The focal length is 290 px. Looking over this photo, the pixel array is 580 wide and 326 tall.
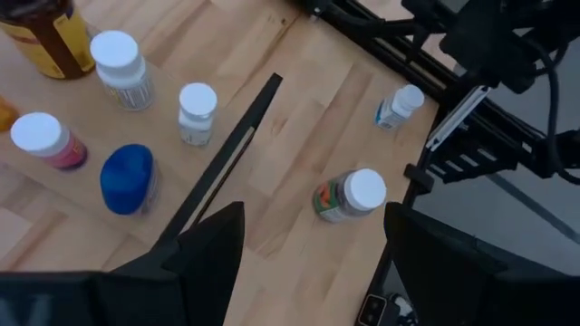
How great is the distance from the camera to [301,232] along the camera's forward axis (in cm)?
44.1

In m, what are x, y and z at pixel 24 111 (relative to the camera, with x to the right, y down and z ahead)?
(-0.310, -0.062, 0.336)

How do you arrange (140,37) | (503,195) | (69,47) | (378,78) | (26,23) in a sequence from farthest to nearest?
(503,195) > (378,78) > (140,37) > (69,47) > (26,23)

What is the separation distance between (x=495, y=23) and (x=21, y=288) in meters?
0.41

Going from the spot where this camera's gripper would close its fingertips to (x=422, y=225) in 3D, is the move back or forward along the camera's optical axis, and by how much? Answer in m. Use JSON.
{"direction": "back", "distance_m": 0.026}

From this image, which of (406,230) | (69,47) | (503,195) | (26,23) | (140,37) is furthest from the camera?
(503,195)

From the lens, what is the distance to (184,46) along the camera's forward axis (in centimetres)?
46.6

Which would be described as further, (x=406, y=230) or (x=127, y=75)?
(x=127, y=75)

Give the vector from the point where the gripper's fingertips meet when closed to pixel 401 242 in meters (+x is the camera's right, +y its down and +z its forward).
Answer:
(0.025, 0.005, -0.016)

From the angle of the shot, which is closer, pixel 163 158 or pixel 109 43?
pixel 109 43

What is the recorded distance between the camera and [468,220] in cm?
159.3

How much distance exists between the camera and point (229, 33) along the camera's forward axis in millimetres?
497

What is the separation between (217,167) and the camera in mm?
247

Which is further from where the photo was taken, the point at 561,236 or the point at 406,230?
the point at 561,236

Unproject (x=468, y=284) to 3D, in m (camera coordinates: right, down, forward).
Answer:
(0.039, 0.027, 0.065)

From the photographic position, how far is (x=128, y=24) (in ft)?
1.47

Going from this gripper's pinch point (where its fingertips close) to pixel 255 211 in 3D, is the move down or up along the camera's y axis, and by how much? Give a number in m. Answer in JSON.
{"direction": "down", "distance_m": 0.048}

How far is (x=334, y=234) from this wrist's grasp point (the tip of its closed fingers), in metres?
0.36

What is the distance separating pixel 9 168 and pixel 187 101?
24.8 centimetres

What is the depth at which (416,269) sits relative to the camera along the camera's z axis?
0.09m

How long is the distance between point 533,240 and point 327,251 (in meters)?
1.87

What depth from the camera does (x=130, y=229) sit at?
0.34 meters

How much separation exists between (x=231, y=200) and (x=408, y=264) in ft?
1.17

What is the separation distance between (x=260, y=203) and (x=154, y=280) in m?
0.39

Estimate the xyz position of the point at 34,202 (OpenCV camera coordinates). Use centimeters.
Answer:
(-31.3, 4.5, 35.3)

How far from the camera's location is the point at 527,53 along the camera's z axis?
339 millimetres

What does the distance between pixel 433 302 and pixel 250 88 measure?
0.45 m
